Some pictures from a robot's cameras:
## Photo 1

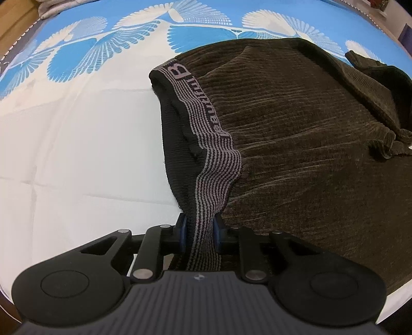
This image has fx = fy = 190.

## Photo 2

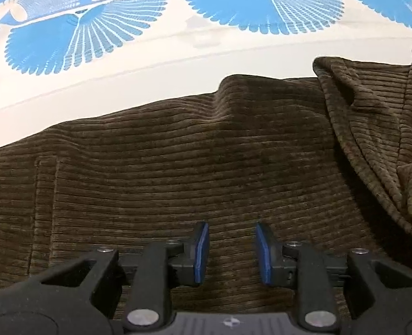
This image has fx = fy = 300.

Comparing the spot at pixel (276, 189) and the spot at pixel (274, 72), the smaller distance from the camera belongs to the spot at pixel (276, 189).
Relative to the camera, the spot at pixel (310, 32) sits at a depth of 384 mm.
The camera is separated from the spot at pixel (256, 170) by 220 mm.
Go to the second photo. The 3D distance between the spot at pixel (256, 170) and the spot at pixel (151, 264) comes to 142 mm.
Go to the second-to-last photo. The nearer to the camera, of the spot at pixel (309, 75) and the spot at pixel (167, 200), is the spot at pixel (167, 200).
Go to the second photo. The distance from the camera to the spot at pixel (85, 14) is 413 mm.
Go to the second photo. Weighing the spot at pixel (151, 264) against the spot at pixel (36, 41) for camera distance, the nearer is the spot at pixel (151, 264).
